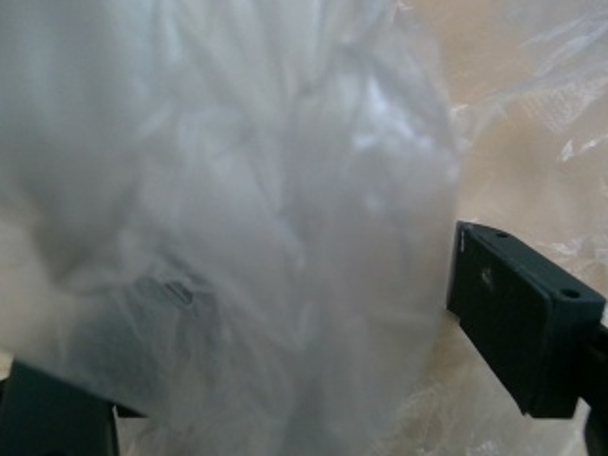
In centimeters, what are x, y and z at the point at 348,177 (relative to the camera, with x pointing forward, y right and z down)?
(10.6, 1.1, -1.3)

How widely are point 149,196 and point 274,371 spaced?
0.048 metres

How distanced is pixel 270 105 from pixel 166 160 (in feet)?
0.113

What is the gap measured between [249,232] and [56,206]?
1.76 inches

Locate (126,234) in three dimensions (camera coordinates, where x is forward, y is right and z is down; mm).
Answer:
(91, -40, 2)

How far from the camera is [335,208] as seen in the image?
10.1cm

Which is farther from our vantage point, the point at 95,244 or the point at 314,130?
the point at 314,130

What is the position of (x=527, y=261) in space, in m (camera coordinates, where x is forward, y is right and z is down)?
(0.078, 0.042, 0.006)

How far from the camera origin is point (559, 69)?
0.166 metres

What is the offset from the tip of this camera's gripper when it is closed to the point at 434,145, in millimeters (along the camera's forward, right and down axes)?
(3, 31, -31)

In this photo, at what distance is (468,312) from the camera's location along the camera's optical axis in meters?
0.088

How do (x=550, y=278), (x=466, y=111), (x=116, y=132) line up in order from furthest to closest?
(x=466, y=111)
(x=116, y=132)
(x=550, y=278)

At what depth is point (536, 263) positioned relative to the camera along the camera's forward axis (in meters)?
0.078

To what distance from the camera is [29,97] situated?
0.131 m

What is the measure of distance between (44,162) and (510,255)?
0.418 ft

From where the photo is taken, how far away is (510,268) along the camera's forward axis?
77 mm

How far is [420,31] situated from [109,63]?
122 mm

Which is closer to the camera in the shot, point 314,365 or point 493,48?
point 314,365

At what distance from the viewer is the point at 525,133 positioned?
14.6 cm

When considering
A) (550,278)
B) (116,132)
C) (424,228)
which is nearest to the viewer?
(550,278)

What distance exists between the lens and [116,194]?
0.093 m

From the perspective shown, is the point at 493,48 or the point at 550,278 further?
the point at 493,48

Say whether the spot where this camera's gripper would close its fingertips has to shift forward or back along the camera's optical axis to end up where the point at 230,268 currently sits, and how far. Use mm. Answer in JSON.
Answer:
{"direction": "back", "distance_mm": 22}

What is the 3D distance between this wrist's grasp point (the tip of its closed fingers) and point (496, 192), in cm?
6.1

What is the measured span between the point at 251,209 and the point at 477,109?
10.0cm

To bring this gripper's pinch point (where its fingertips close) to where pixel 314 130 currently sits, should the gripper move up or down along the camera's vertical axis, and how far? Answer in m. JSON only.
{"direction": "up", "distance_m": 0.036}

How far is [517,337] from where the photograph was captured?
73mm
